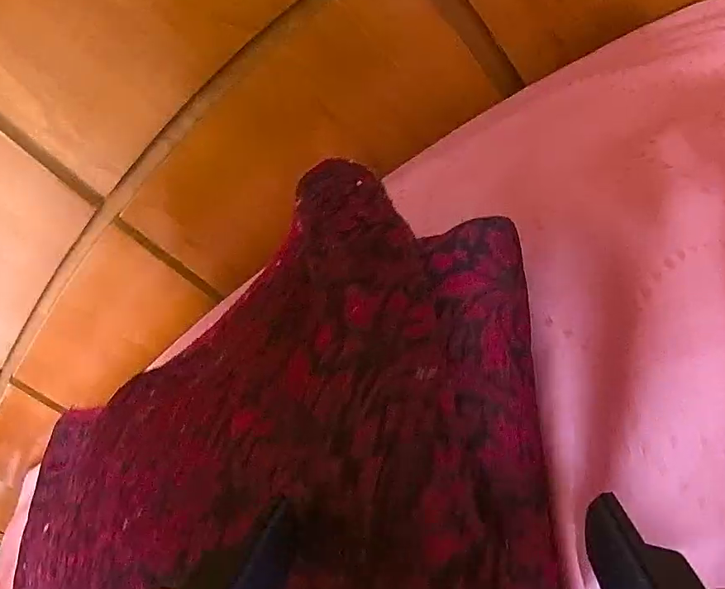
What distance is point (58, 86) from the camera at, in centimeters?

Close to 37.0 cm.

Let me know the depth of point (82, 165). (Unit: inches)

About 17.0 in from the camera.

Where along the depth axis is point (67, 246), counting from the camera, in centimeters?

50.1 cm, roughly.

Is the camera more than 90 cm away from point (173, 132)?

no

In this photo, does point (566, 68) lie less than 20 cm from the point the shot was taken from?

no

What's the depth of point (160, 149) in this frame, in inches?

Close to 17.2 in.

